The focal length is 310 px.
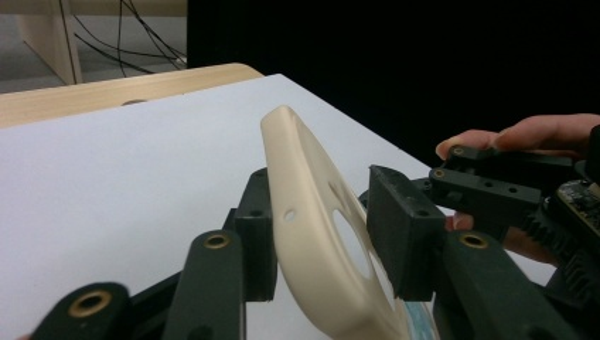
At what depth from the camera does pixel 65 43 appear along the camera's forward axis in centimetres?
133.0

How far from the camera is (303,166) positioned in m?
0.08

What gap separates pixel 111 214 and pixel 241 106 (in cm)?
23.2

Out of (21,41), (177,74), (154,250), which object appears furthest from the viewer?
(21,41)

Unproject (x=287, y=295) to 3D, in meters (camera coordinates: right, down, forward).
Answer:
(-0.009, 0.096, 0.237)

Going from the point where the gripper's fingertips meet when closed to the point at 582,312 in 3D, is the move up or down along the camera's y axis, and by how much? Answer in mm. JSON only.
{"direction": "down", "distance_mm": 33}

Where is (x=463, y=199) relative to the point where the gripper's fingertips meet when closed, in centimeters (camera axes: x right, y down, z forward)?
(7.4, 0.7, 4.2)

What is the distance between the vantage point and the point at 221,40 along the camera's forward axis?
1.30m

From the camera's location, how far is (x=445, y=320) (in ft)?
0.23

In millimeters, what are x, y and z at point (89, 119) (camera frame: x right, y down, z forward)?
(-224, -54, 326)

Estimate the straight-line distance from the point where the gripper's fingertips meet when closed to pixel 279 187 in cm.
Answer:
4.1

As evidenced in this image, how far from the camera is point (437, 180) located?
0.525 ft

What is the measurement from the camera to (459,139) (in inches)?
7.11

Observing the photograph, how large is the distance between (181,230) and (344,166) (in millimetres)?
209

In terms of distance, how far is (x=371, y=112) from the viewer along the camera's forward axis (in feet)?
3.41

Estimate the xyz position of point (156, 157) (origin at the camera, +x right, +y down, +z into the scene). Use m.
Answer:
(-0.145, -0.013, 0.310)

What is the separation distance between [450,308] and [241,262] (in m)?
0.05

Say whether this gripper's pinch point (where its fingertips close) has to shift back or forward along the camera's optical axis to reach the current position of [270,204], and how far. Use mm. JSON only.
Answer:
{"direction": "back", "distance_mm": 37}

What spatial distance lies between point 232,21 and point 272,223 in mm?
1365

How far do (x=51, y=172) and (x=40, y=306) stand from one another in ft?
0.41

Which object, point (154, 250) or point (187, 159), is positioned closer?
point (154, 250)

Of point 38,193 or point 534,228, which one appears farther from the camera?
point 38,193

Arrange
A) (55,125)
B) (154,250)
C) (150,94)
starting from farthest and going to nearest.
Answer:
(150,94) → (55,125) → (154,250)

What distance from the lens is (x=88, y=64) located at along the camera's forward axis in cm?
159.4

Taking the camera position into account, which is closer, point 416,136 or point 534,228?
point 534,228

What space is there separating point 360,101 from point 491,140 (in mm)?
914

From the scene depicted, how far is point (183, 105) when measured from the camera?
39.4cm
